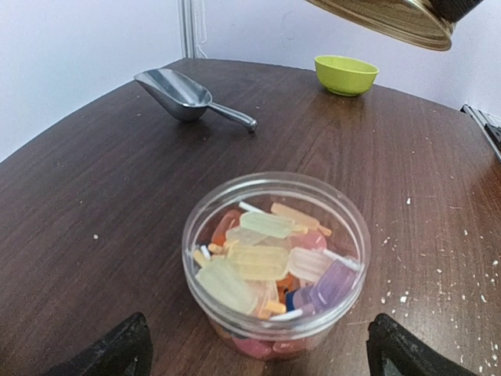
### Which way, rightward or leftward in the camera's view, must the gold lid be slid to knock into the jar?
leftward

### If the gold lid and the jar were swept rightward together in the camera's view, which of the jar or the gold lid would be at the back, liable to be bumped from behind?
the jar

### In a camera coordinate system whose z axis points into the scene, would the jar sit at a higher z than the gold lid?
yes

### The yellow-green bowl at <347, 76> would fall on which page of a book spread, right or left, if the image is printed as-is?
right

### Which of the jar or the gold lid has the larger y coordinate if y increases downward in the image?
the jar

